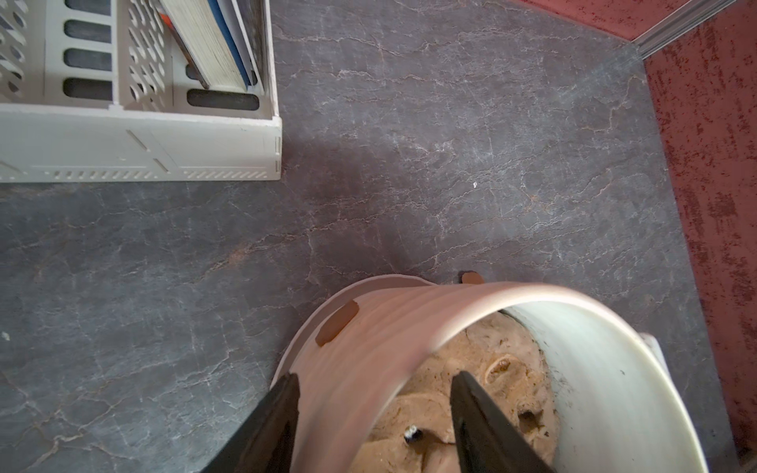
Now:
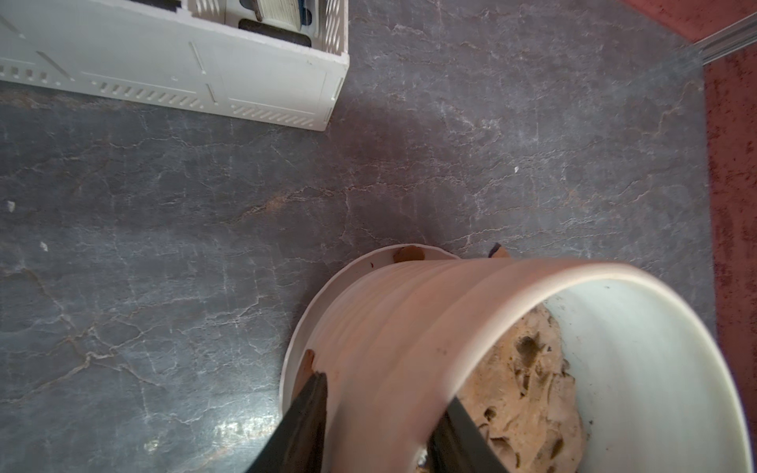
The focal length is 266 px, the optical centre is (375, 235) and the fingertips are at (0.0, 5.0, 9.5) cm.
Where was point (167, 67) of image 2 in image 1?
[113, 151]
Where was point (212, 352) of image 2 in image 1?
[185, 414]
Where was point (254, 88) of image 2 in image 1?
[200, 155]
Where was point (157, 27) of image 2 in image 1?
[93, 124]
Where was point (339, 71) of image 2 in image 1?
[273, 132]
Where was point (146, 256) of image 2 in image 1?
[111, 328]
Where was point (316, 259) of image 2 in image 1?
[284, 303]
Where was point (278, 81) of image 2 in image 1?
[220, 148]
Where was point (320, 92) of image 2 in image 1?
[263, 149]
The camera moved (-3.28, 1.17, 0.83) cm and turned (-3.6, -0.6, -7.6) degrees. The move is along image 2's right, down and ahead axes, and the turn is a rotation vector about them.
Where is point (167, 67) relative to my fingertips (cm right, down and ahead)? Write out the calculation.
Same point in image 1: (113, 151)
Lens distortion: small
Without the rotation = (113, 151) rotated by (3.6, 0.6, 7.6) degrees = (126, 99)
Disparity in x = 126 - 167 = -41 px
Pixels from centre = 126 - 375 = -249 px
Depth = (focal length · move right - pixels from centre · move ahead) / disparity = (266 · (-3.28) - (-249) · 0.83) / (-41) = (-872.48 - (-206.67)) / (-41) = -665.81 / (-41) = 16.2 cm
Right of the camera ≈ -12.7 cm
Down from the camera ≈ -9.6 cm
From the fingertips = (right, down, depth) - fingertips = (-12.7, -9.6, 16.2) - (0.0, 5.0, 9.5) = (-12.7, -14.6, 6.7) cm
If I closed now, would that point be between the fingertips? no
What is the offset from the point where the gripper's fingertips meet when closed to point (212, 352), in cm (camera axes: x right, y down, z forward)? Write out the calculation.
Same point in image 1: (185, 414)
Lens distortion: small
Without the rotation = (185, 414) rotated by (3.6, 0.6, 7.6) degrees = (176, 365)
Disparity in x = 176 - 212 = -36 px
Pixels from centre = 176 - 375 = -199 px
Depth = (focal length · move right - pixels from centre · move ahead) / disparity = (266 · (-3.28) - (-199) · 0.83) / (-36) = (-872.48 - (-165.17)) / (-36) = -707.31 / (-36) = 19.6 cm
Right of the camera ≈ -12.1 cm
Down from the camera ≈ 8.1 cm
From the fingertips = (right, down, depth) - fingertips = (-12.1, 8.1, 19.6) - (0.0, 5.0, 9.5) = (-12.1, 3.1, 10.1) cm
If I closed now, would that point be between the fingertips? no
